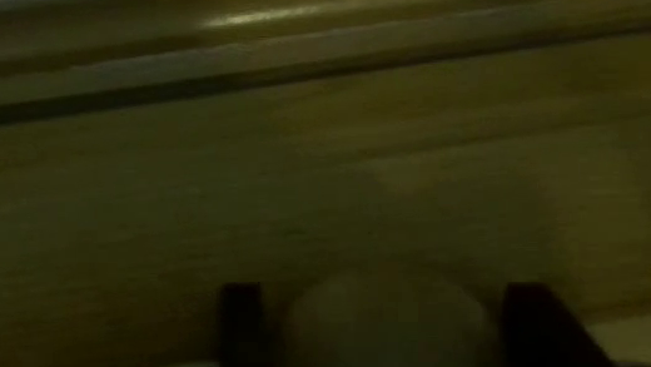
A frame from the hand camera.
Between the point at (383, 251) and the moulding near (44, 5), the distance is 3.4 inches.
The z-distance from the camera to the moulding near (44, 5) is 7.4 inches.
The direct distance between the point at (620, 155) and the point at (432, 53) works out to 1.8 inches.
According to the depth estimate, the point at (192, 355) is 6.8 inches from the camera.
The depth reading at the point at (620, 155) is 8.0 inches.
